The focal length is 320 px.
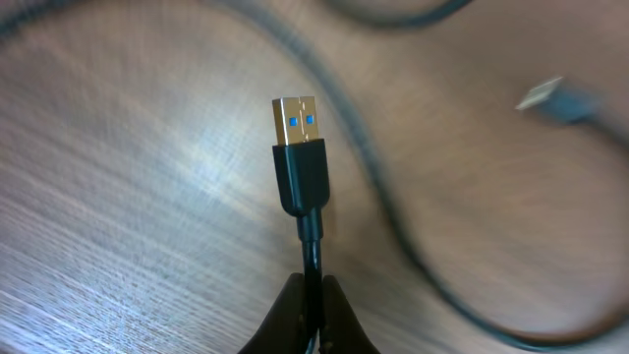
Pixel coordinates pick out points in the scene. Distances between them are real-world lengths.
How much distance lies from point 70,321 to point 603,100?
0.272 metres

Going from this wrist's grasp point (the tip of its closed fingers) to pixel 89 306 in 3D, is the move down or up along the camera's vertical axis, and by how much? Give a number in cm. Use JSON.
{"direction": "down", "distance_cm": 1.9}

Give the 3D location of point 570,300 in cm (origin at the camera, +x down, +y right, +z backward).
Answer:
(6.0, 12.5, -15.5)

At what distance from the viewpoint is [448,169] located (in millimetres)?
152

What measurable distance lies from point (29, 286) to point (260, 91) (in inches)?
4.90

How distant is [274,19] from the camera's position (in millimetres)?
147

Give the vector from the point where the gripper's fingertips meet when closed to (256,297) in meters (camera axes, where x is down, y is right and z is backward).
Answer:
(0.018, -0.025, -0.043)

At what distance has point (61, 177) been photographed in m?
0.132

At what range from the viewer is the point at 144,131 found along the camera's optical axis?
13.7 centimetres

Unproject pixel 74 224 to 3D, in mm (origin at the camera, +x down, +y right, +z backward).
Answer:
(19, -101, -132)

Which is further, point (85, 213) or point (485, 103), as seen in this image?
point (485, 103)

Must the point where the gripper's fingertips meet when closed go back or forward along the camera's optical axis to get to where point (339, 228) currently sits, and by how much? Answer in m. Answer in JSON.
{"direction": "forward", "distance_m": 0.049}

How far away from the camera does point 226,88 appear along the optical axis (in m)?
0.143

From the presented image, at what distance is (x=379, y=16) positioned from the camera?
15.3 centimetres

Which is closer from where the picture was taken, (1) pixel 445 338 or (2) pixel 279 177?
(2) pixel 279 177

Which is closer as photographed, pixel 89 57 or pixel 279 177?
pixel 279 177

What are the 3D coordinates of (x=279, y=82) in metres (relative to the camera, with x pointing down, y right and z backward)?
(-0.044, -0.016, -0.145)

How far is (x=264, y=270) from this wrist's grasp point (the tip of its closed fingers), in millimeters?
49

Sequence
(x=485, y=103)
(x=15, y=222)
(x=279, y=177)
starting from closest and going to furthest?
(x=279, y=177) < (x=15, y=222) < (x=485, y=103)

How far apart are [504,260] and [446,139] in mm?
65

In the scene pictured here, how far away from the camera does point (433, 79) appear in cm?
15.4

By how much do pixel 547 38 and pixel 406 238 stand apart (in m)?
0.128

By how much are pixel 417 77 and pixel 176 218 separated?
0.421ft

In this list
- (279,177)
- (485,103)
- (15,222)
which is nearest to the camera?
(279,177)

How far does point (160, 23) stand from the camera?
0.141 m

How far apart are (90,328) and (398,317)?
13.1 cm

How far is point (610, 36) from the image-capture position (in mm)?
167
